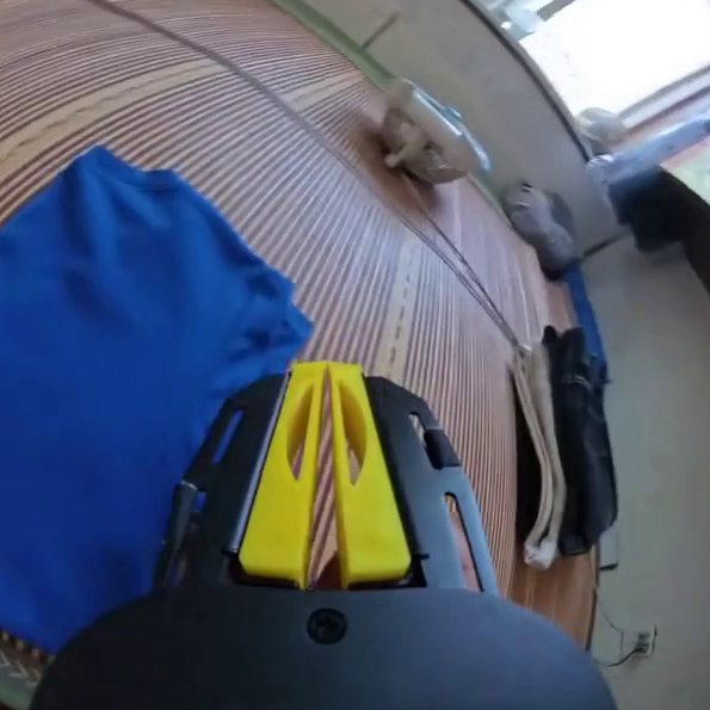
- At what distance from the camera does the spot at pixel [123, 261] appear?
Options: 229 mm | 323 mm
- 229 mm
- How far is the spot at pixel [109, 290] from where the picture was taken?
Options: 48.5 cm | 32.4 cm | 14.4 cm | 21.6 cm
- 21.6 cm
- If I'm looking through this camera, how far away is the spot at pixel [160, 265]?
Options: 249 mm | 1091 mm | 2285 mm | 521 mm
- 249 mm
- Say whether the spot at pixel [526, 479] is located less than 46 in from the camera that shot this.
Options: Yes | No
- Yes
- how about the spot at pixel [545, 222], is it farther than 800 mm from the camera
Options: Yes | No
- Yes
